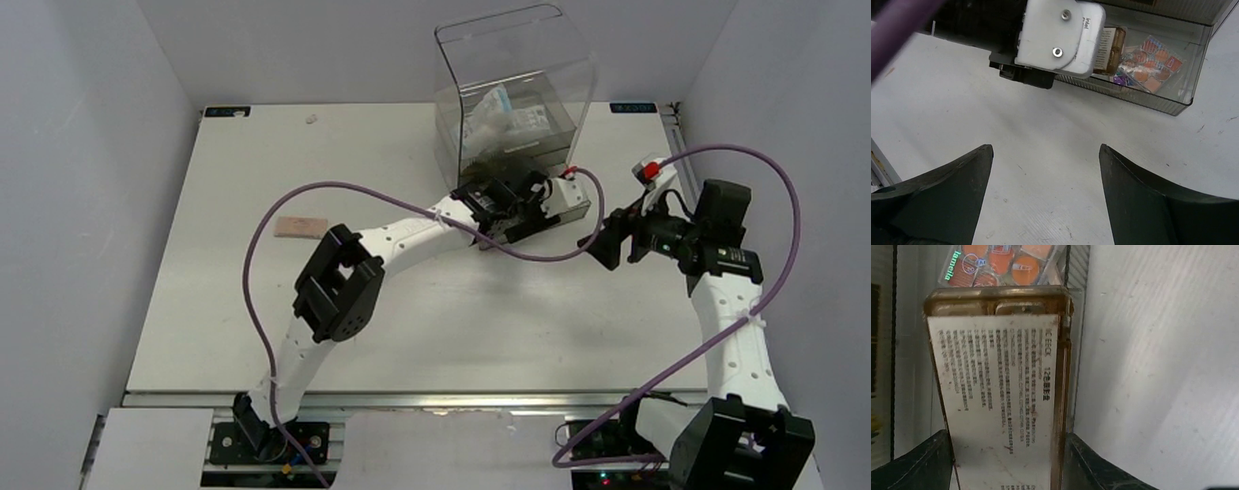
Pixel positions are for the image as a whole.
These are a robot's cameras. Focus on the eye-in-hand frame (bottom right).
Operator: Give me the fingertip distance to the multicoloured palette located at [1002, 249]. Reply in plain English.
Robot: 12.7 centimetres away.
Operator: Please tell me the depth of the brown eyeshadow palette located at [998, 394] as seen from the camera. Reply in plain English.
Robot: That's 12.4 centimetres.
